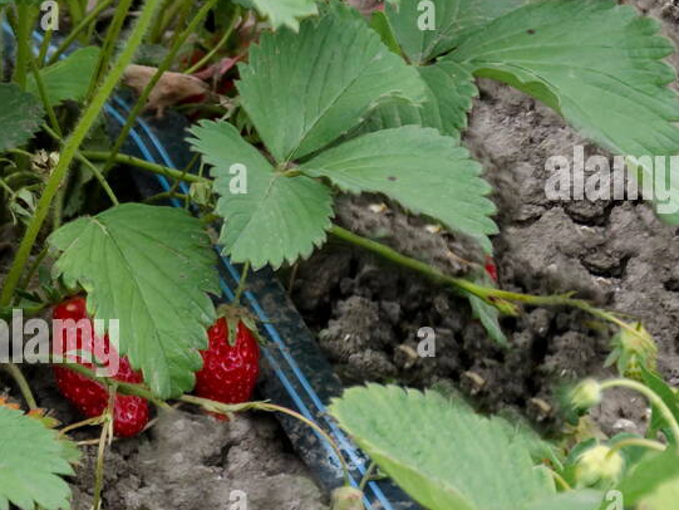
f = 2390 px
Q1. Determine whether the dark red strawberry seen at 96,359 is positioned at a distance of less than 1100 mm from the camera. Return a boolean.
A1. True

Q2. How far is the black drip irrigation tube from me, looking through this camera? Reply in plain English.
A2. Somewhere near 643 mm.

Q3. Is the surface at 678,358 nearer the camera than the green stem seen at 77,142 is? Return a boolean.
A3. False

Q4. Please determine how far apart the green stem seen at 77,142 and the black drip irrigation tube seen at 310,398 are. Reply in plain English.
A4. roughly 119 mm

